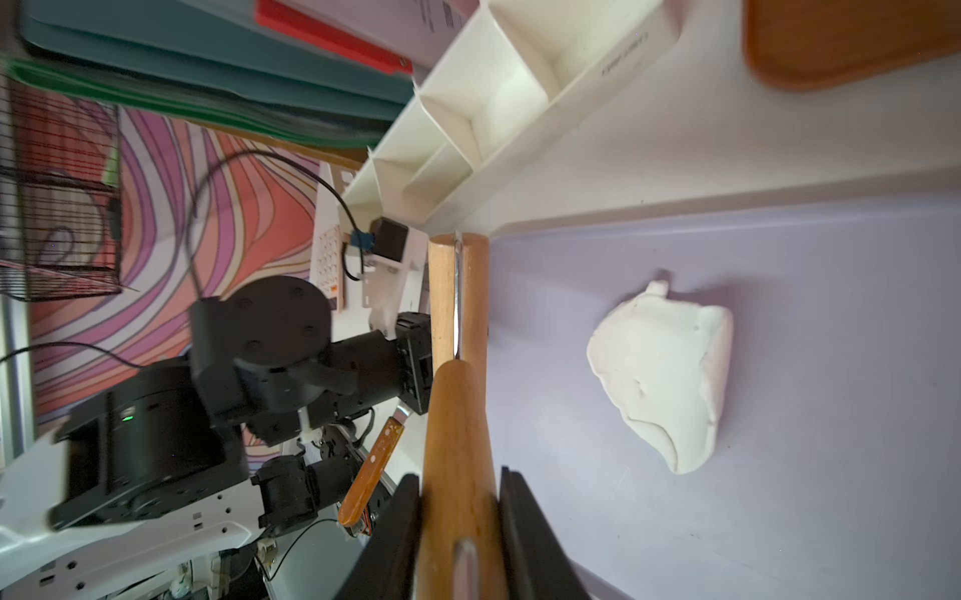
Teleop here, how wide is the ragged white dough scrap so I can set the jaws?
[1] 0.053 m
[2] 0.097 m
2
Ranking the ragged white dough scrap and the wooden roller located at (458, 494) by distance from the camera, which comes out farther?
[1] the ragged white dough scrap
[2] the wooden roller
1
